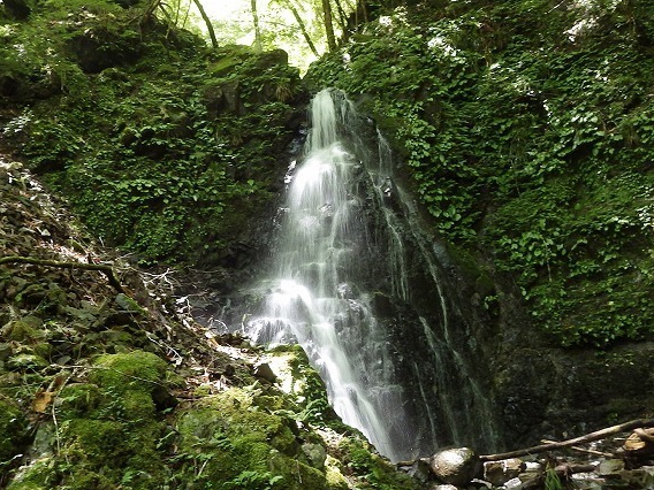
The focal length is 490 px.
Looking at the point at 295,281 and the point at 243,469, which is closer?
the point at 243,469

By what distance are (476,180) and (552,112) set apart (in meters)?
1.90

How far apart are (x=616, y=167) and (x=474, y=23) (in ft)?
17.5

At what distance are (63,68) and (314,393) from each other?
927cm

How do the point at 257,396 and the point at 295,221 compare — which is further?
the point at 295,221

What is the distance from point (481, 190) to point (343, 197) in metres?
2.79

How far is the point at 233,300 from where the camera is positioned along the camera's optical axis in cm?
884

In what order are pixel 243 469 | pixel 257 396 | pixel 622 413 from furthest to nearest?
pixel 622 413, pixel 257 396, pixel 243 469

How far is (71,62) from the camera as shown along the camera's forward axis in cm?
1095

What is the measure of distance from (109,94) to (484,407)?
32.8ft

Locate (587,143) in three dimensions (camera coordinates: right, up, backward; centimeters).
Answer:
(472, 184, -886)

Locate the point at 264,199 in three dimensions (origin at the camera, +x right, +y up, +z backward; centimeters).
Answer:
(-135, 98, -1054)

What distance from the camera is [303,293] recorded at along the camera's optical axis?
8673 mm

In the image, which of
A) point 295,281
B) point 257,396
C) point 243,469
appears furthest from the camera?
point 295,281

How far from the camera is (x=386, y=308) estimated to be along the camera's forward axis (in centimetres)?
832

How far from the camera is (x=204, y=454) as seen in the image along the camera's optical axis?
2.77 m

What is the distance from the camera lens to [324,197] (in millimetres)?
10221

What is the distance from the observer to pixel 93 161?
31.7 ft

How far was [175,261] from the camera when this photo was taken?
30.5 ft

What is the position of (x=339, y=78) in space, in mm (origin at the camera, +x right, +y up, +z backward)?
(312, 4285, -12642)

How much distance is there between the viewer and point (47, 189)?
8.81 m

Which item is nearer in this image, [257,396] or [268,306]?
[257,396]

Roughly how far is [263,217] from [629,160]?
22.4ft
